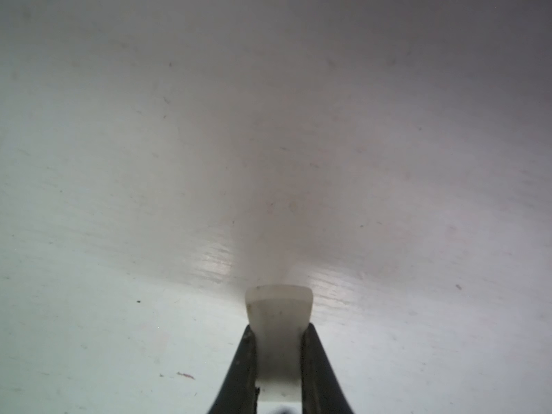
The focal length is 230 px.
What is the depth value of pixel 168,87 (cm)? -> 9.8cm
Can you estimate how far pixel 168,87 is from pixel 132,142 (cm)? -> 2.7cm
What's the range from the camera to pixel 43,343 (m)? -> 0.126m
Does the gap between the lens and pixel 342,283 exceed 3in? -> yes
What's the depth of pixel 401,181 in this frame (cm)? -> 10.4cm
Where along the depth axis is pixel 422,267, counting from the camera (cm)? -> 11.2cm
